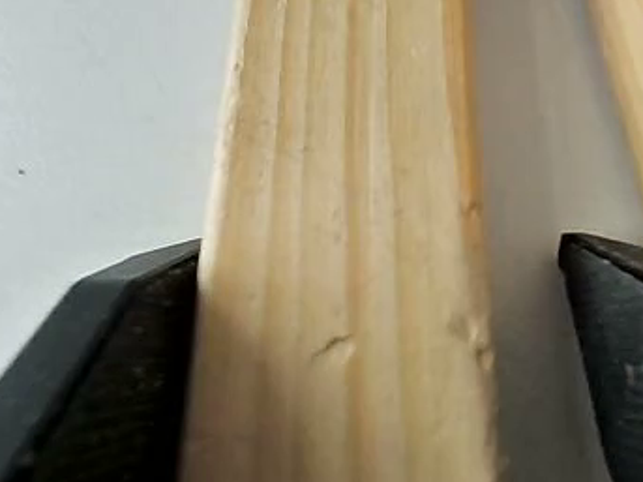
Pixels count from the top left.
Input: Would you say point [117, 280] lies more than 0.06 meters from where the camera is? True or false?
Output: True.
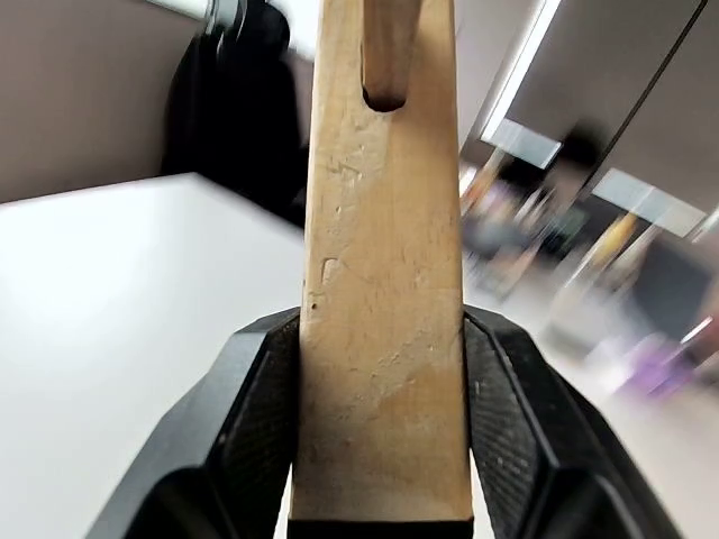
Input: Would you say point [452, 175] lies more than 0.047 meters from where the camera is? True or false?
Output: True.
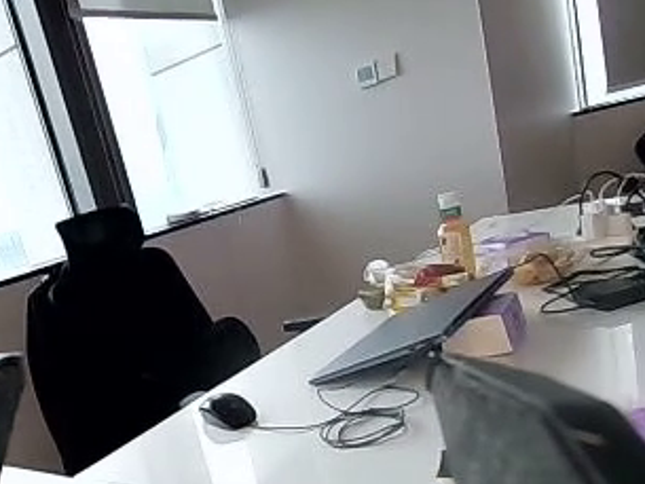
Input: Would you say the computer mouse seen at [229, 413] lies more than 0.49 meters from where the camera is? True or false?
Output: True.
